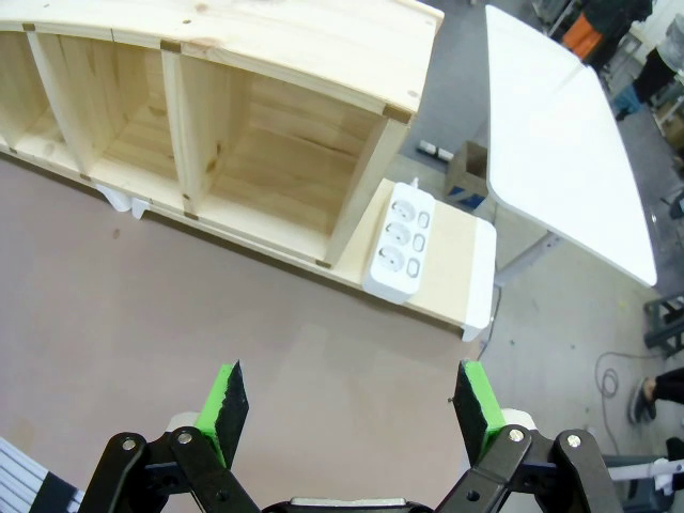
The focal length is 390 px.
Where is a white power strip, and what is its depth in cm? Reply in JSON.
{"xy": [398, 259], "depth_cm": 50.3}
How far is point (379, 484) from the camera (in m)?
0.459
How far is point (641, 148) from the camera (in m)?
3.119
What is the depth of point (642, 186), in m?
2.752
